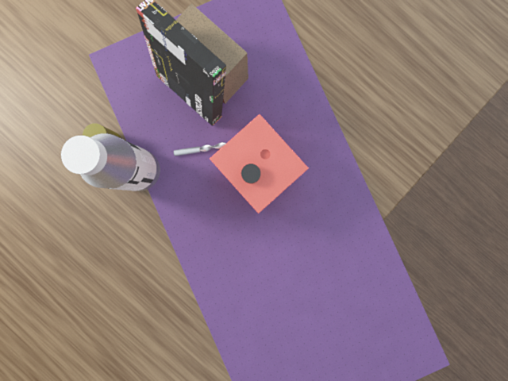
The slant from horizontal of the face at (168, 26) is 12°.
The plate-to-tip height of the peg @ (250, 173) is 1 cm.
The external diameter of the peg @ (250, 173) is 2 cm.
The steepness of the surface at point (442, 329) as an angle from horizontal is 0°.
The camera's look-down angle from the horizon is 88°.
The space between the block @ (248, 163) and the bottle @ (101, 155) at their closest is 7 cm.
